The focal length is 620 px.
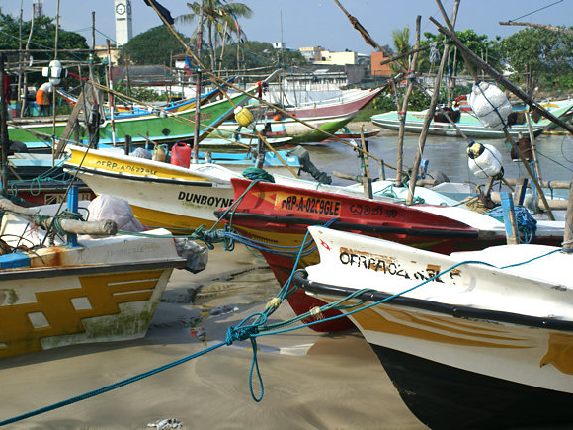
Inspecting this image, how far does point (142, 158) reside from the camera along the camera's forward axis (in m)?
9.76

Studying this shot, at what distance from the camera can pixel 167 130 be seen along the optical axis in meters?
19.3

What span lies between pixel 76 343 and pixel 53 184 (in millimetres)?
5591

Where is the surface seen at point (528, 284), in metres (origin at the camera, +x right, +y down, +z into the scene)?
(1.44, 0.41, 3.72)

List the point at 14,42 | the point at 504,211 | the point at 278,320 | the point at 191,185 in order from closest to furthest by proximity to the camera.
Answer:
the point at 504,211, the point at 278,320, the point at 191,185, the point at 14,42

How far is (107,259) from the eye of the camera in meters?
5.32

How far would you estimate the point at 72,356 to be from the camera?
5.31 metres

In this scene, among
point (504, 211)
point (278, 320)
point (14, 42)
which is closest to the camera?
point (504, 211)

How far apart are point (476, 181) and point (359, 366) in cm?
1153

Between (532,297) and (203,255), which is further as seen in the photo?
(203,255)

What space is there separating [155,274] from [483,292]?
2900 mm

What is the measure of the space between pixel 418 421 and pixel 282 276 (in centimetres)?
264

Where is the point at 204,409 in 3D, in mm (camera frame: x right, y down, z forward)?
(-587, 1401, 4474)

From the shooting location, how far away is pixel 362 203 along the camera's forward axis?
6496 mm

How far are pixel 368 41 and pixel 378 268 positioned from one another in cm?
451

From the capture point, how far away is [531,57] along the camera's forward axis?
3669 centimetres

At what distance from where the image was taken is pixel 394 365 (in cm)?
423

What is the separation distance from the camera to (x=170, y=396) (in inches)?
183

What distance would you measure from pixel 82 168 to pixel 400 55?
5309mm

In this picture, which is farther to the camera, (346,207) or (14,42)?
(14,42)

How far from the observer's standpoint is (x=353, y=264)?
4.17 metres

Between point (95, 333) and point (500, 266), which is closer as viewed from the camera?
point (500, 266)

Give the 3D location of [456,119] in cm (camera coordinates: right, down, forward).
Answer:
(732, -411, 2674)
